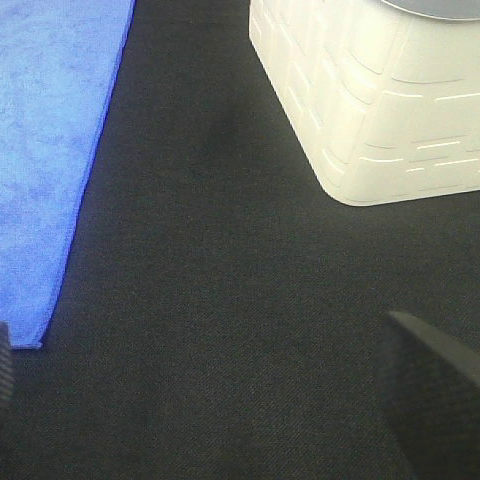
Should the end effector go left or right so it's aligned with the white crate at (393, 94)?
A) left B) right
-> B
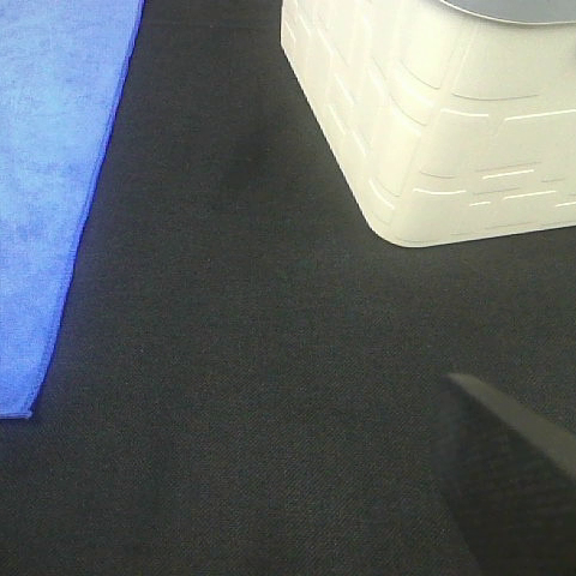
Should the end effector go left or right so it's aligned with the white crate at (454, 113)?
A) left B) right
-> B
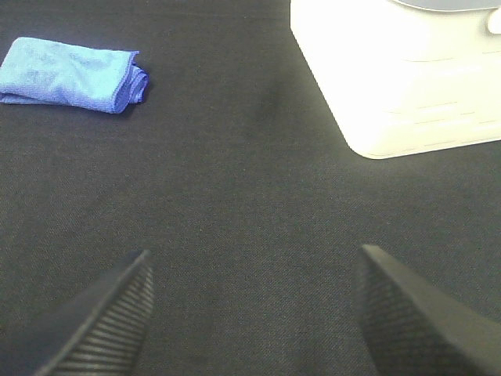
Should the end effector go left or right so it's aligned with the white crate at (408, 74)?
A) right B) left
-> A
